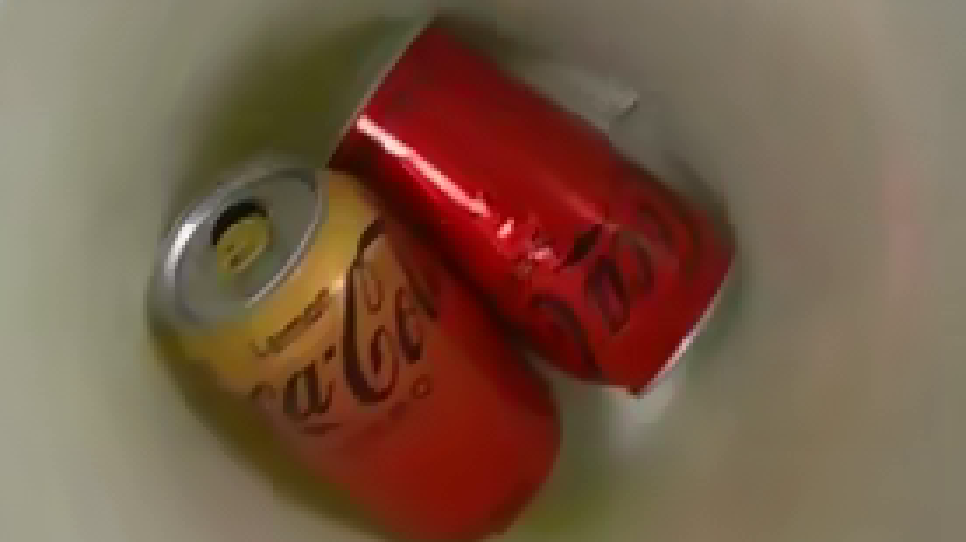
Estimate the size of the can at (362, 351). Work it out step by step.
True span ≈ 12.3 cm
Endpoints: (201, 200), (523, 501)
Span in pixels = √((523 − 201)² + (501 − 200)²) = 441 px
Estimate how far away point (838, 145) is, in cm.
32.4
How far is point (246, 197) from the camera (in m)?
0.358
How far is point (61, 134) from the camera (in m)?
0.279
